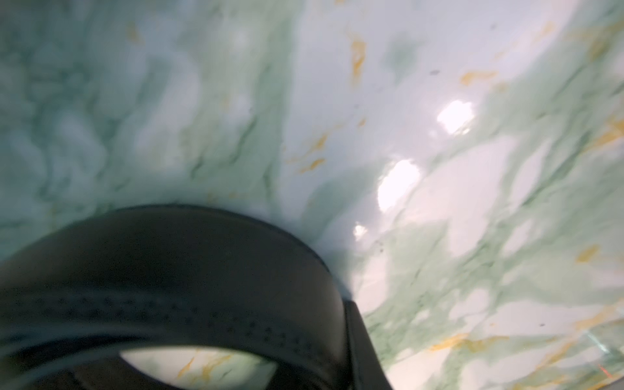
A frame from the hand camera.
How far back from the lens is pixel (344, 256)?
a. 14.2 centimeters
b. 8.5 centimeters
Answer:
b
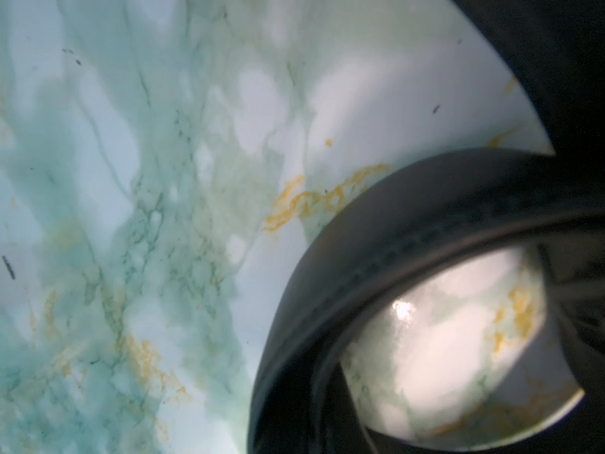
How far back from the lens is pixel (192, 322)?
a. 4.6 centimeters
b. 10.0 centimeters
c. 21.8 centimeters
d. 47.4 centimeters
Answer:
b
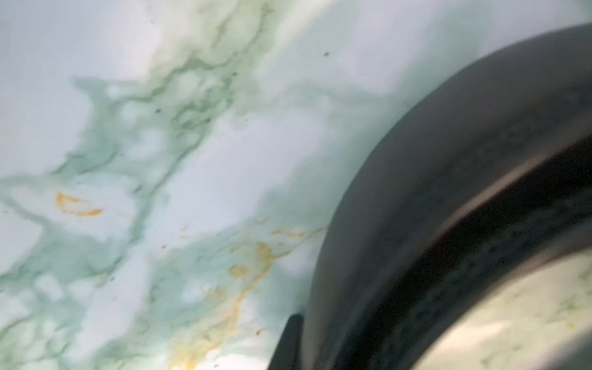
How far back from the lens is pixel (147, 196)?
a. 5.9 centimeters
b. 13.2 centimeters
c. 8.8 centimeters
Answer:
c
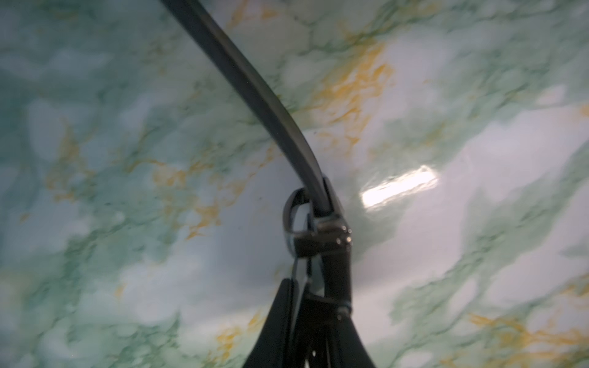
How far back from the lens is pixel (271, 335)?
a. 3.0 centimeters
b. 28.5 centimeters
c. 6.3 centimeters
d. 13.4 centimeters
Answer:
c
